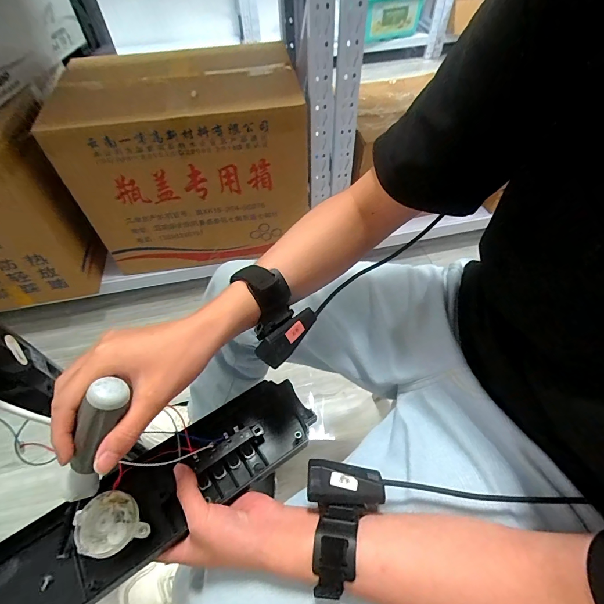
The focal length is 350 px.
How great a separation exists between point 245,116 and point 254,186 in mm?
184

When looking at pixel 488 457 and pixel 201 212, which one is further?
pixel 201 212

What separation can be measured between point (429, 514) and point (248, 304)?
24.8cm

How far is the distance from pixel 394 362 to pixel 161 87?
0.881 m

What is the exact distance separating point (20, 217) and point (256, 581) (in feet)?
3.077

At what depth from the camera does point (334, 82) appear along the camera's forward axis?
0.746 metres

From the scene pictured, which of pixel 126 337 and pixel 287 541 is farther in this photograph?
pixel 287 541

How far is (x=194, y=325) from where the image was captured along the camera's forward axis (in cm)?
29.0

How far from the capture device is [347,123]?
822mm

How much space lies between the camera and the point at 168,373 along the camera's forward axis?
26.8 centimetres

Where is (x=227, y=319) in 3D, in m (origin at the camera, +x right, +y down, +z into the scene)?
(-0.063, 0.015, 0.299)

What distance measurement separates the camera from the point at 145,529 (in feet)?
1.060

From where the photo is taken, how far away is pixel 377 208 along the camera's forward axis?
36.4cm

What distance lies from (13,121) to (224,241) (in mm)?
631

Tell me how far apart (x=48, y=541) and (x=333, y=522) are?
0.269m

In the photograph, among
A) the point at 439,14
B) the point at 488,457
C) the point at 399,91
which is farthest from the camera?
the point at 439,14

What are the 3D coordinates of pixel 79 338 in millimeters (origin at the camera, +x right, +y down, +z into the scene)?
(-745, 123, 1183)

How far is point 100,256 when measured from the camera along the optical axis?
102.7 centimetres

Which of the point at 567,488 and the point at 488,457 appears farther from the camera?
the point at 488,457

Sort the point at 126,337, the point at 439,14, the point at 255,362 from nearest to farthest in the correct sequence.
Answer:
1. the point at 126,337
2. the point at 255,362
3. the point at 439,14

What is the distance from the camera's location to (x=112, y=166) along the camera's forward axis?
802mm

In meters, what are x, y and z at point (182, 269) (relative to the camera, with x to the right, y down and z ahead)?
(-0.388, -0.105, 1.148)

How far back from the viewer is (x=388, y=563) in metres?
0.281
